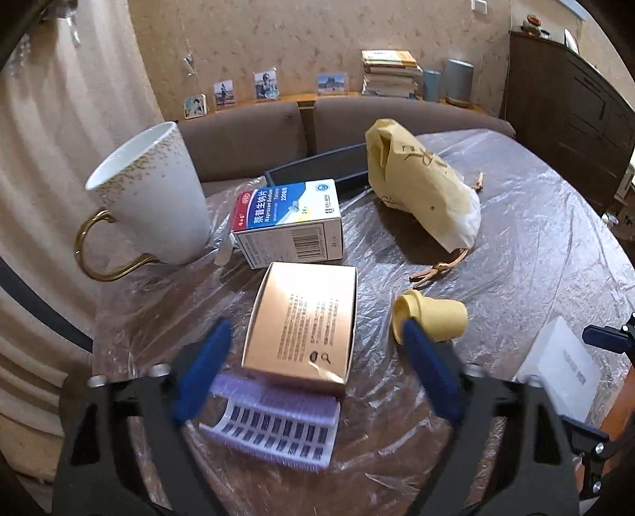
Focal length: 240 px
The yellow drawstring bag — depth? Answer 'missing' if you can't see it.
The yellow drawstring bag sits about 15.5 centimetres away.
Locate a brown sofa with one point. Answer 'missing' if you can't see it.
<246, 139>
What depth would a depth sensor at the camera report for pixel <508, 235>?
18.6 centimetres, roughly.
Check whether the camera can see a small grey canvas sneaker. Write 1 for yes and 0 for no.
0
Do you see a yellow cup anywhere? Write 1 for yes and 0 for no.
1
Which has the larger distance to the camera, pixel <326, 218> or the purple-and-white blister tray? Answer 'missing' if you can't see it.
Pixel <326, 218> is further.
What's the camera's distance to pixel <468, 283>?
The depth is 16.4 centimetres.
